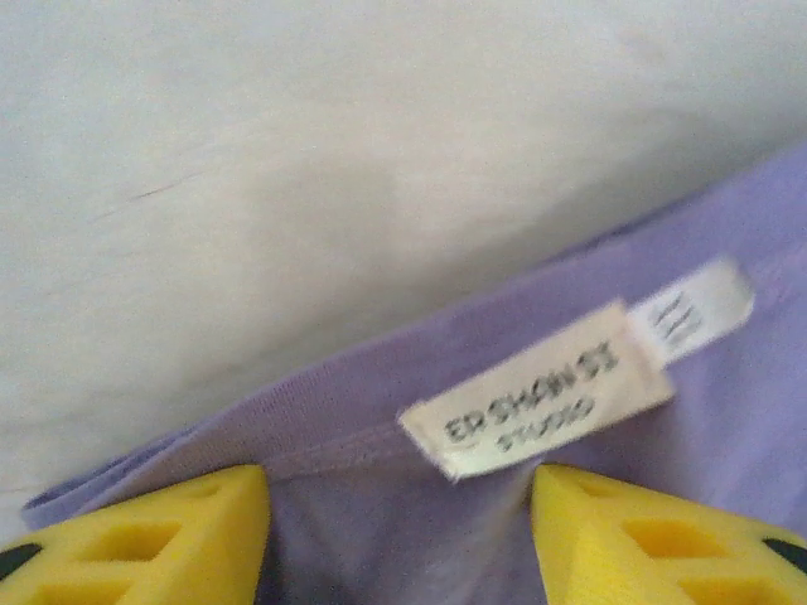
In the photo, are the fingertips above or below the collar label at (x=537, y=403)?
below
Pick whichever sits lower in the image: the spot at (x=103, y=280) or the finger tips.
the finger tips
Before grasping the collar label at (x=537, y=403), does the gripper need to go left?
no
